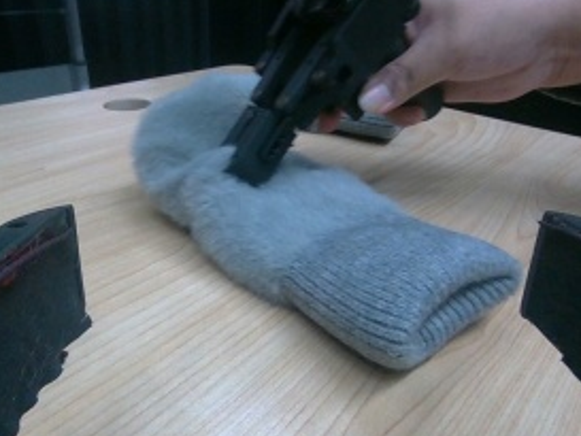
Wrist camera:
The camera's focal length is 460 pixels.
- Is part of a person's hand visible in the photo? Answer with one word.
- Yes
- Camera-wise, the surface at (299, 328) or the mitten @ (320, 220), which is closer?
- I'd say the surface at (299, 328).
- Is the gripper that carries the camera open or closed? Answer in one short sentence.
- The gripper is open.
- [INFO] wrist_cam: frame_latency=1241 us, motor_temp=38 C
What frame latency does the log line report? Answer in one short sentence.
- The log line reports a frame latency of 1241 us.
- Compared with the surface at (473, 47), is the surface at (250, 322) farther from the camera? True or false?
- False
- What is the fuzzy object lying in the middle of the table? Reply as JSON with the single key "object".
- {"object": "grey mitten"}
